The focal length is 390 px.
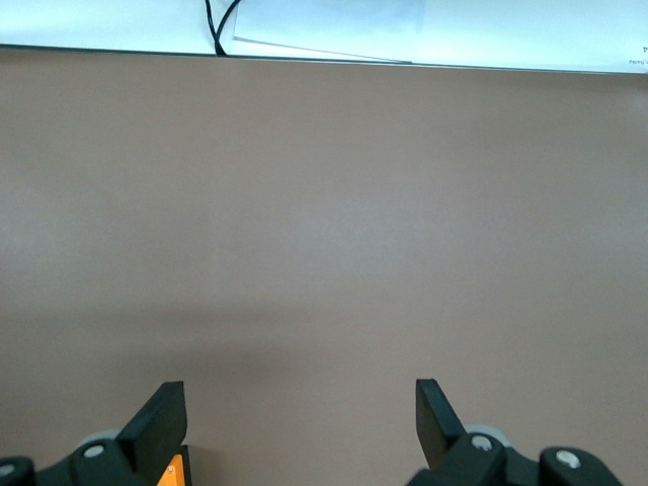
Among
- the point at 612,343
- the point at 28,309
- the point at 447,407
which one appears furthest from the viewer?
the point at 612,343

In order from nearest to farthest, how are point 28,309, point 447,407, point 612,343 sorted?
point 447,407 → point 28,309 → point 612,343

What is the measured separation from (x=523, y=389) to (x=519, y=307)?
13.1 centimetres

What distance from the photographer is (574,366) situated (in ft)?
2.07

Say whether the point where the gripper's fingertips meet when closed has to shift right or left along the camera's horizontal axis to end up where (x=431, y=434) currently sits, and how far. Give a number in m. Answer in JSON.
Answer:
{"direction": "right", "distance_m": 0.045}

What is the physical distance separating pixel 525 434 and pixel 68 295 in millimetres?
746

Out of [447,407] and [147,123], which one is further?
[147,123]

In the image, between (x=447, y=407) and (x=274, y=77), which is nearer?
(x=447, y=407)

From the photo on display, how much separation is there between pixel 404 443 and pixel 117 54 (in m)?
0.76

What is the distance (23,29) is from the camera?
0.60m

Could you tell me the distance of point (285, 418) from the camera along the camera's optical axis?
599mm

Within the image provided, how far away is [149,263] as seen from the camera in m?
0.60

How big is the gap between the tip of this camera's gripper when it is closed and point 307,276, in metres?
0.45

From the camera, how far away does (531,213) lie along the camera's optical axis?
63.9 centimetres

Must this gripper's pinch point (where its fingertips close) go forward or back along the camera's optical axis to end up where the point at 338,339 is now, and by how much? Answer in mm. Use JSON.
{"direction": "forward", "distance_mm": 446}

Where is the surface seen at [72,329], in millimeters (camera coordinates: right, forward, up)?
(-382, 584, -128)

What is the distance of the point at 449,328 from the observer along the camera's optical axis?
0.62m

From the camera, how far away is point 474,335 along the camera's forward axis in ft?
2.05

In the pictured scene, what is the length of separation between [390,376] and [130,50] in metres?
0.65

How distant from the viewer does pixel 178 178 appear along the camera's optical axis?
606 mm

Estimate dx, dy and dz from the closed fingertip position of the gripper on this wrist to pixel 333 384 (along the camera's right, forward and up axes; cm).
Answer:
(2.2, 44.2, -15.7)

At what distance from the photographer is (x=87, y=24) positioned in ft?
1.98

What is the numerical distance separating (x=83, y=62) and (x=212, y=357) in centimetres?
50.1

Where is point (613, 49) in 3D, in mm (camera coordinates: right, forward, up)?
(487, 660, 332)

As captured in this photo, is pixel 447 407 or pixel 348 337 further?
pixel 348 337

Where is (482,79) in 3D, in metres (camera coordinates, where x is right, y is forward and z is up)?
(0.258, 0.645, 0.274)

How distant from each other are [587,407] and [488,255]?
0.29 meters
